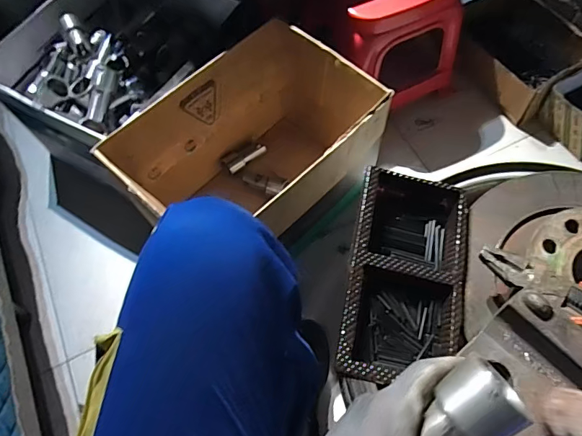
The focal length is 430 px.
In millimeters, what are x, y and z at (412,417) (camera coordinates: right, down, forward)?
(74, 122, 263)

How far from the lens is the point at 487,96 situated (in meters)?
0.925

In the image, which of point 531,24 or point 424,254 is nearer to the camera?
point 424,254

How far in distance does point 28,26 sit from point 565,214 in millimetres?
853

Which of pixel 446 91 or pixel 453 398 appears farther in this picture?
pixel 446 91

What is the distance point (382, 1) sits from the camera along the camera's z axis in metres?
0.728

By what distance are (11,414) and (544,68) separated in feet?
3.811

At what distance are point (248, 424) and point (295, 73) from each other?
0.606m

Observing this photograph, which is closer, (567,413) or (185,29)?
(567,413)

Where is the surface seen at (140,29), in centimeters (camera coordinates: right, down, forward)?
(-27.5, -34.6, 79.6)

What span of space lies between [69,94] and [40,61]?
0.096 metres

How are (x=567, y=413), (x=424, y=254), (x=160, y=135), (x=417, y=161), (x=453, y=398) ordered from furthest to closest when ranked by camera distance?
1. (x=417, y=161)
2. (x=160, y=135)
3. (x=424, y=254)
4. (x=453, y=398)
5. (x=567, y=413)

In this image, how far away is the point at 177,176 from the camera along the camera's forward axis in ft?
2.531

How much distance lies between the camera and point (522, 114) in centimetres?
89.0

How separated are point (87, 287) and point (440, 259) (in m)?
0.649

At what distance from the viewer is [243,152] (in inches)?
35.15

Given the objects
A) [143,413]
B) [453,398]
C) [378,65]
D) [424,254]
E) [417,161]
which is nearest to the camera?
[453,398]

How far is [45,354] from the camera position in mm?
769

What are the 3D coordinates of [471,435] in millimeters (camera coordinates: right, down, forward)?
(108, 130, 256)

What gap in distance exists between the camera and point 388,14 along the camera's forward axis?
73.1 centimetres

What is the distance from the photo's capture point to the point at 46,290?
0.811m

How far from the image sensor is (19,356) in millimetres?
637

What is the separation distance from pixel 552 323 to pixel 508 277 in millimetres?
55
